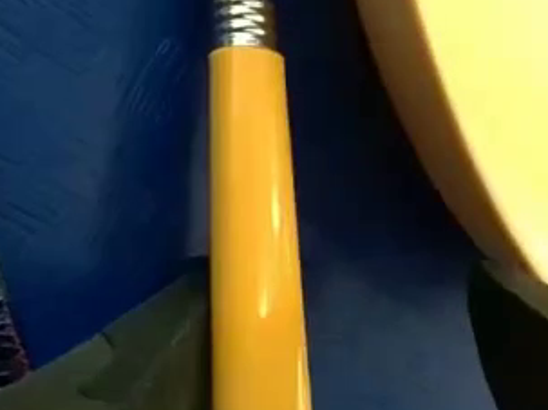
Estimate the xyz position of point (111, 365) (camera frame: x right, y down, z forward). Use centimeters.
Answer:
(-1.8, 1.8, 6.6)

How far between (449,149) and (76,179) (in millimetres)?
64

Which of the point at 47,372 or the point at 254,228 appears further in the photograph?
the point at 254,228

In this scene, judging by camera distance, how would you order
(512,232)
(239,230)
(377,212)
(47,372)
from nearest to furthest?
(47,372), (239,230), (512,232), (377,212)

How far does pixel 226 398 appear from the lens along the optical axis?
0.083 meters

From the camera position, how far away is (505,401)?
0.092 meters

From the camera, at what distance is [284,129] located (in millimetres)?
97

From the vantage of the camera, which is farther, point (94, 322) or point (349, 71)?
point (349, 71)

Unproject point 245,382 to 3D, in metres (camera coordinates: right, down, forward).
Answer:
(-0.004, 0.025, 0.083)

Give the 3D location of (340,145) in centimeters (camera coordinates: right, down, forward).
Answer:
(1.5, -1.3, 12.6)

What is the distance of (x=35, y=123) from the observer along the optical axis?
0.311 ft

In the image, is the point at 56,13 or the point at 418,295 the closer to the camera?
the point at 56,13

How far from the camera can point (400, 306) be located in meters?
0.141

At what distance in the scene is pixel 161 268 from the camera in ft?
0.349

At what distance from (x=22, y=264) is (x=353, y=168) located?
0.227 feet

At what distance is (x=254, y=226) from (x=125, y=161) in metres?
0.028

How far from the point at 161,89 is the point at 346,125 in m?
0.042

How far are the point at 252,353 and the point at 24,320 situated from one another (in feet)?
0.124

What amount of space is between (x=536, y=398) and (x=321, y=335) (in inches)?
2.12

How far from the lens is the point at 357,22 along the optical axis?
0.126 m

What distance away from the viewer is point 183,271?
0.108 m

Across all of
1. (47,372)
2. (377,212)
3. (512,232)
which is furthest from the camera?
(377,212)

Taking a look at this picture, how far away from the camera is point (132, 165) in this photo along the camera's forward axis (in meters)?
0.103
